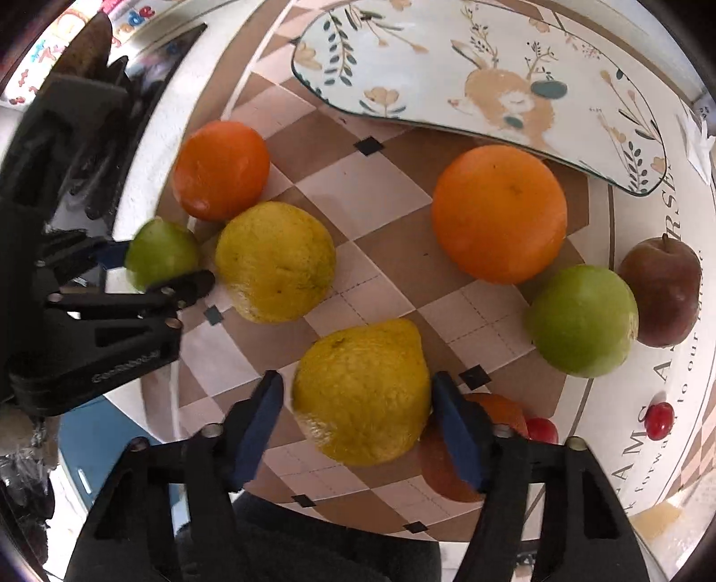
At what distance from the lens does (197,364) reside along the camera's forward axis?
173mm

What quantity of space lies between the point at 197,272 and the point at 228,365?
2.58 inches

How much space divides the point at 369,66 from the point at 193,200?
5.61 inches

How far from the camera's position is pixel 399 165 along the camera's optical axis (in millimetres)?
143

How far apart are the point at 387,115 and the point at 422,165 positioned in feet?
0.119

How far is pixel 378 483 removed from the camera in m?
0.151

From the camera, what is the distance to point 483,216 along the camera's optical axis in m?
0.093

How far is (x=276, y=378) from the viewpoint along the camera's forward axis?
0.109m

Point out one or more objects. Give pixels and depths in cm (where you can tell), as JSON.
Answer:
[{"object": "rounder yellow fruit", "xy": [274, 262], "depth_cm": 10.8}, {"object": "dark red apple", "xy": [660, 298]}, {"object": "lemon", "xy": [362, 392], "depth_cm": 9.2}]

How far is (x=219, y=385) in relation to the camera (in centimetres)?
17.0

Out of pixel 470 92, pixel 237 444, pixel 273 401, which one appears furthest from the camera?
pixel 470 92

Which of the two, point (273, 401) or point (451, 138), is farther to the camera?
point (451, 138)

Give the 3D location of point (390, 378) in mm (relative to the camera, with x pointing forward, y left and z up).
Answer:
(96, -12, -26)

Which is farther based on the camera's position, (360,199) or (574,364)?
(360,199)

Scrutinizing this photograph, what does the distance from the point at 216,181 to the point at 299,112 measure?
0.083 m

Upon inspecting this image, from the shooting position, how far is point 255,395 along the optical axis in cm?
9.4

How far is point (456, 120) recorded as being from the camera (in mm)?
124

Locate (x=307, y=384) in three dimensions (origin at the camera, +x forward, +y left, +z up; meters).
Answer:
(0.099, 0.018, -0.030)
